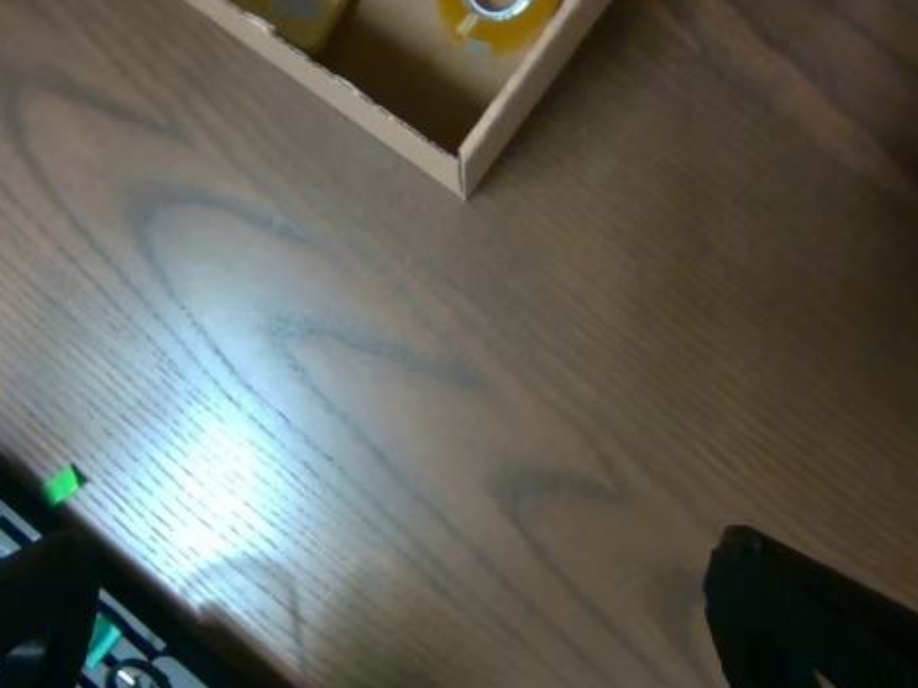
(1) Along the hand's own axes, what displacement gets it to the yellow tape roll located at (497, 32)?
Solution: Right by 4.4 cm, up by 8.1 cm, forward by 24.0 cm.
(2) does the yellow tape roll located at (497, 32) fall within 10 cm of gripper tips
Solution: No.
